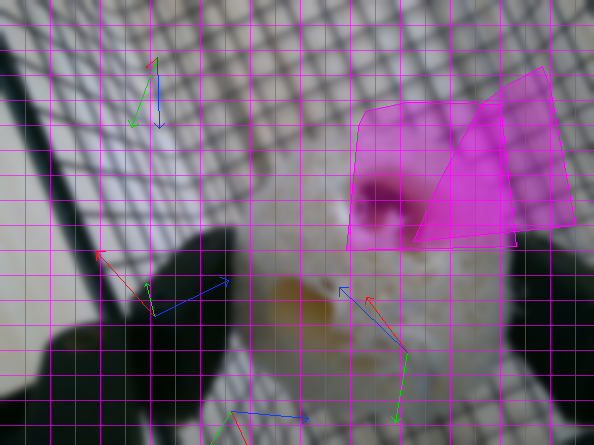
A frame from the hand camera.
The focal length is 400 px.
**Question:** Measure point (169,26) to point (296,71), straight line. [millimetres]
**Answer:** 56 millimetres

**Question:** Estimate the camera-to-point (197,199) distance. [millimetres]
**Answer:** 170 millimetres

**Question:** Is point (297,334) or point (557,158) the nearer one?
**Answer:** Point (297,334)

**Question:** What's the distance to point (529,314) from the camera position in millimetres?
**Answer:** 76 millimetres

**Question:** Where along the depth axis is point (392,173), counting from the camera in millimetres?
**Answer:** 72 millimetres

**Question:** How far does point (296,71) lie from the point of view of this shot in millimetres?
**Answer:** 164 millimetres

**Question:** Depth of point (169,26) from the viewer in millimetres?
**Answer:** 170 millimetres

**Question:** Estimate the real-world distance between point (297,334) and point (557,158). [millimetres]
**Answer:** 138 millimetres

